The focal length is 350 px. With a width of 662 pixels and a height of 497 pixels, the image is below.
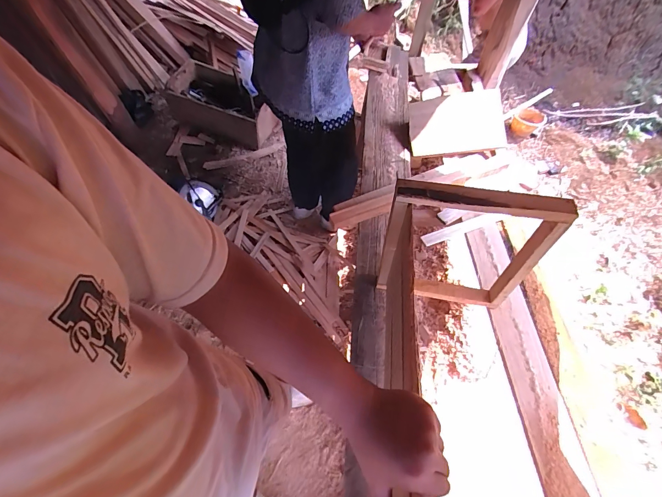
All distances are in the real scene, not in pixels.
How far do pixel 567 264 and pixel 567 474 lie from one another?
1.77 m

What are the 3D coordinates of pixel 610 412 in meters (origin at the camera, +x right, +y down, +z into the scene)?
(1.452, 0.850, 1.793)

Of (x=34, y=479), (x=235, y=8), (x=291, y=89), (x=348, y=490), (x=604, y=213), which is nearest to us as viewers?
(x=34, y=479)

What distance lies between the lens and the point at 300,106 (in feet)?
3.83

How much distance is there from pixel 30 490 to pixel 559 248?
2.48m

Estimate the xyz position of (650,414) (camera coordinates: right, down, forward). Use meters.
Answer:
(1.615, 0.840, 1.744)

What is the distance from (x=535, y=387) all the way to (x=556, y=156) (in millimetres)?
2159

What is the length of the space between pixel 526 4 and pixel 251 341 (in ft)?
4.43

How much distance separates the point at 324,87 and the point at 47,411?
44.11 inches

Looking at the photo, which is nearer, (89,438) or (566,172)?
(89,438)

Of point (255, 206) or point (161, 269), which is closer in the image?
point (161, 269)

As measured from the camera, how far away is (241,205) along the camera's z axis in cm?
181.6

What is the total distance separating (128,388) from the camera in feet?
0.73

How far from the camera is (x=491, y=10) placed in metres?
1.44

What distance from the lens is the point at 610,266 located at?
2.03m

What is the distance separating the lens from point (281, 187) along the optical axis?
186.6cm

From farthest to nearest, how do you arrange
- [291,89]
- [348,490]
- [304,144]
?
[304,144] → [291,89] → [348,490]

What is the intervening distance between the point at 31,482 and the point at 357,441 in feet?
0.96

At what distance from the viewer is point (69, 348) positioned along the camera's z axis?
18.6cm

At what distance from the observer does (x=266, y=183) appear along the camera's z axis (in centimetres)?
189.4

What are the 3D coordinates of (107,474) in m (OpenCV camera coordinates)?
(-0.139, 0.141, 0.214)

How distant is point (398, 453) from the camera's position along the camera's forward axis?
0.36 meters

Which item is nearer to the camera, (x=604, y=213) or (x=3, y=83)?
(x=3, y=83)
